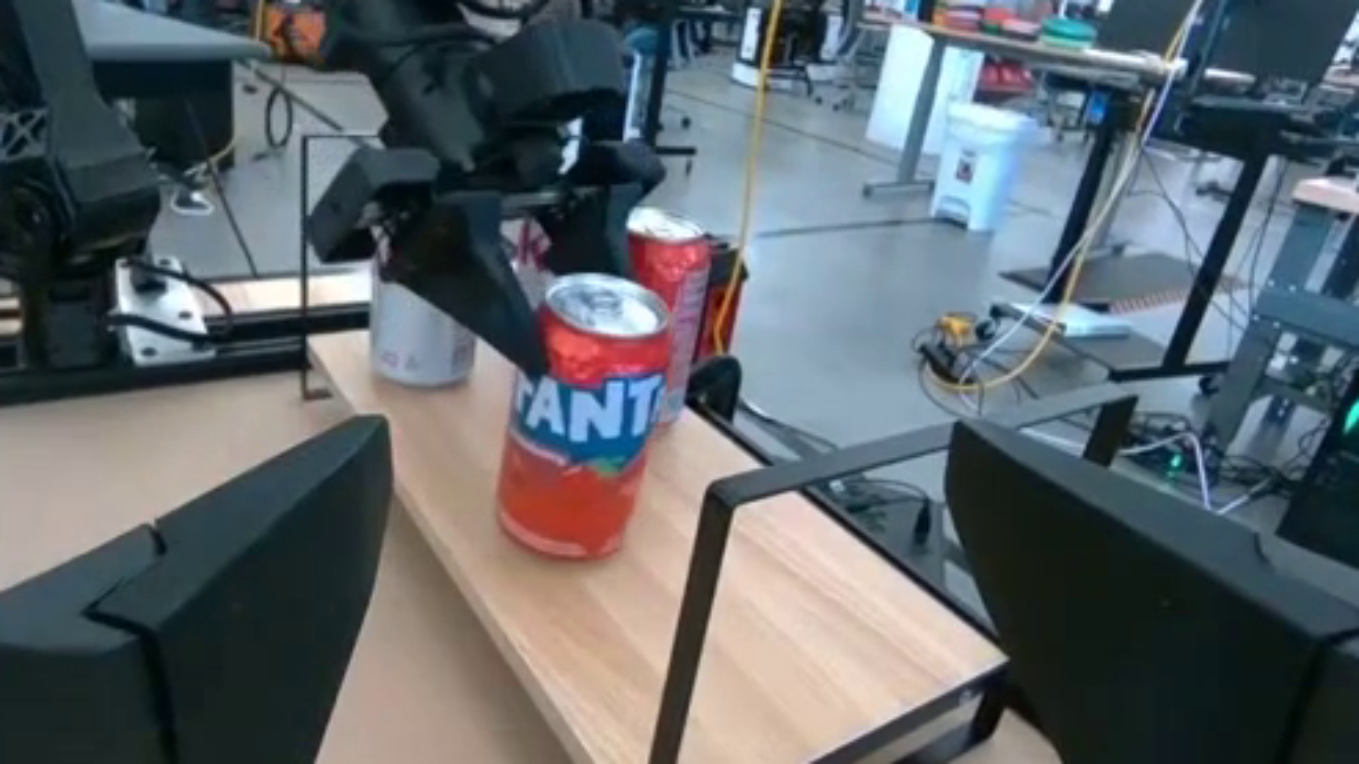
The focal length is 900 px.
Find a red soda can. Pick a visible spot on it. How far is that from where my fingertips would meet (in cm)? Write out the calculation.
Where the fingertips would meet: pixel (678, 458), depth: about 10.9 cm
Red soda can: pixel (583, 426), depth: about 38.4 cm
Forward = object depth - fingertip depth = 38.4 - 10.9 = 27.5 cm
Right of the fingertips: about -1.4 cm
Down from the fingertips: about 3.3 cm
Straight-line distance = sqrt(forward^2 + right^2 + down^2) = sqrt(27.5^2 + (-1.4)^2 + 3.3^2) = 27.7 cm
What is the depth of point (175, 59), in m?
1.052
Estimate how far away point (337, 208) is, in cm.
35.5
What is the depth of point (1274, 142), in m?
2.604
